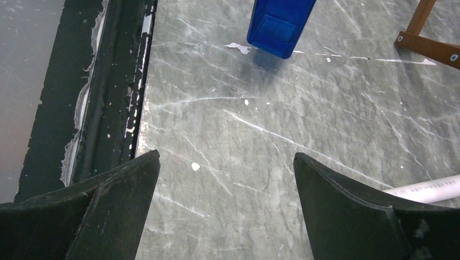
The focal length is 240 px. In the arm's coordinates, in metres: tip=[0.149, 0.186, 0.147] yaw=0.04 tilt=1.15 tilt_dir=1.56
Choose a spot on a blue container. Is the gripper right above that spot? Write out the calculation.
Blue container: at (280, 15)
Where the gripper would land: (218, 176)
Gap right in the image ≈ 0.062 m
Gap up in the image ≈ 0.167 m
Image right, in the arm's axes = (cos(yaw), sin(yaw)) = (cos(0.04), sin(0.04)) = (0.999, 0.040)
Image up, in the arm's axes = (-sin(yaw), cos(yaw)) = (-0.040, 0.999)
Move = gap right × image right + gap up × image up = 0.062 × (0.999, 0.040) + 0.167 × (-0.040, 0.999) = (0.055, 0.169) m
Goal = tip + move = (0.149, 0.186) + (0.055, 0.169) = (0.204, 0.355) m
Length of the move = √(0.055² + 0.169²) = 0.178 m
Lined up (within 0.02 m)? 0.178 ≥ 0.02, so no
